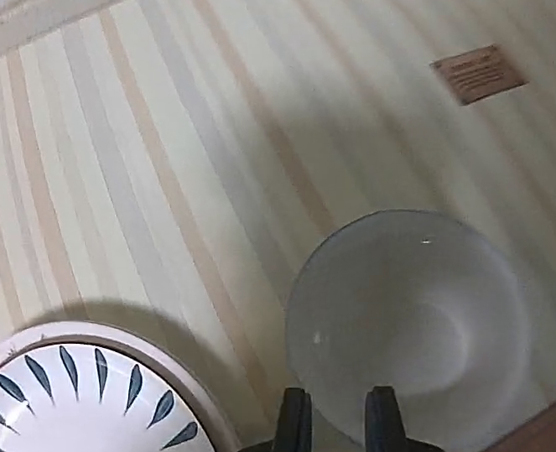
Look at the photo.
quick q: the spot at <33, 345> farther from cam than the spot at <527, 49>?
Options: Yes | No
No
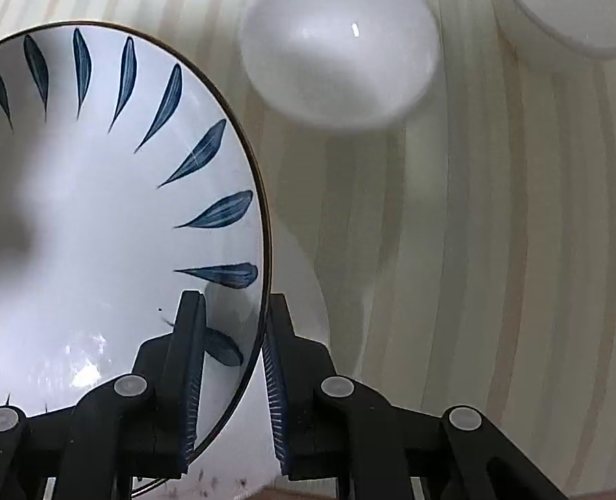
quick q: the spot at <454, 285> farther from cam than the spot at <323, 423>?
Options: Yes | No
Yes
